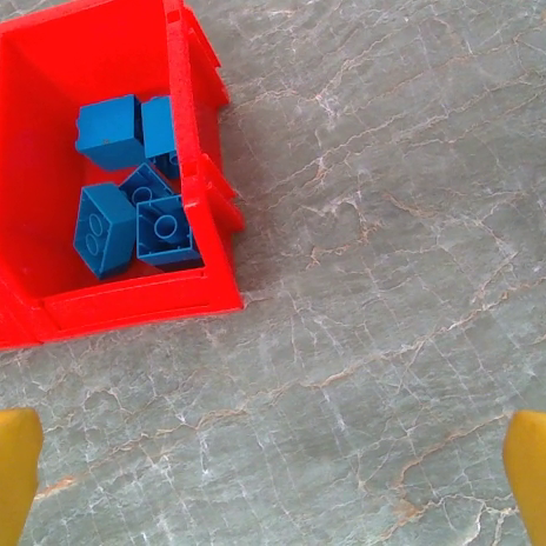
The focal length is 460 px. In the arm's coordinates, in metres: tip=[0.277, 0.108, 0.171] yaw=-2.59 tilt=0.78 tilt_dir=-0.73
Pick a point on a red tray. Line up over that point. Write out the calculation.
Red tray: pixel (128, 39)
Going straight down, the gripper lands at: (356, 409)
Gap right in the picture ~ -0.114 m
Gap up in the picture ~ 0.208 m
Picture right, in the arm's axes = (cos(yaw), sin(yaw)) = (cos(-2.59), sin(-2.59)) = (-0.852, -0.524)
Picture up, in the arm's axes = (-sin(yaw), cos(yaw)) = (0.524, -0.852)
Move = gap right * picture right + gap up * picture up = -0.114 * (-0.852, -0.524) + 0.208 * (0.524, -0.852) = (0.206, -0.117) m
Target = tip + move = (0.277, 0.108) + (0.206, -0.117) = (0.483, -0.009) m
Length of the move = sqrt(0.206**2 + (-0.117)**2) = 0.237 m
Already lined up (within 0.02 m)? 0.237 >= 0.02, so no
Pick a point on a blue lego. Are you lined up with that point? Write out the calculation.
Blue lego: pixel (110, 125)
Going straight down, the gripper lands at: (356, 409)
Gap right in the picture ~ -0.137 m
Gap up in the picture ~ 0.167 m
Picture right, in the arm's axes = (cos(yaw), sin(yaw)) = (cos(-2.59), sin(-2.59)) = (-0.852, -0.524)
Picture up, in the arm's axes = (-sin(yaw), cos(yaw)) = (0.524, -0.852)
Move = gap right * picture right + gap up * picture up = -0.137 * (-0.852, -0.524) + 0.167 * (0.524, -0.852) = (0.204, -0.070) m
Target = tip + move = (0.277, 0.108) + (0.204, -0.070) = (0.481, 0.038) m
Length of the move = sqrt(0.204**2 + (-0.070)**2) = 0.216 m
Lined up (within 0.02 m)? 0.216 >= 0.02, so no
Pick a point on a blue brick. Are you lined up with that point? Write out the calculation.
Blue brick: pixel (165, 233)
Going straight down, the gripper lands at: (356, 409)
Gap right in the picture ~ -0.093 m
Gap up in the picture ~ 0.093 m
Picture right, in the arm's axes = (cos(yaw), sin(yaw)) = (cos(-2.59), sin(-2.59)) = (-0.852, -0.524)
Picture up, in the arm's axes = (-sin(yaw), cos(yaw)) = (0.524, -0.852)
Move = gap right * picture right + gap up * picture up = -0.093 * (-0.852, -0.524) + 0.093 * (0.524, -0.852) = (0.128, -0.031) m
Target = tip + move = (0.277, 0.108) + (0.128, -0.031) = (0.405, 0.077) m
Length of the move = sqrt(0.128**2 + (-0.031)**2) = 0.132 m
Lined up (within 0.02 m)? 0.132 >= 0.02, so no
